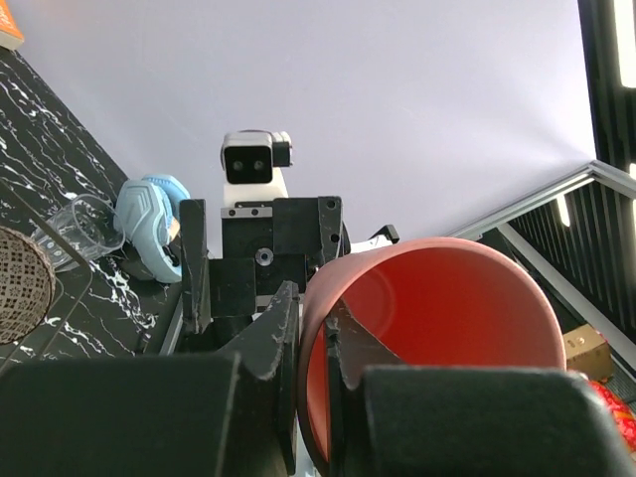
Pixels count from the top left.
What's the depth to pixel 546,80, in m? Answer: approximately 0.835 m
Pixel 253,48 further away than pixel 343,277? True or false? Answer: true
In this photo, does pixel 555,51 lie less than 0.64 m from the point the shot was taken from? True or false? Answer: false
the depth at pixel 58,61, in m? Answer: approximately 0.713 m
Which is the more distant of pixel 613,114 and pixel 467,252? Answer: pixel 613,114
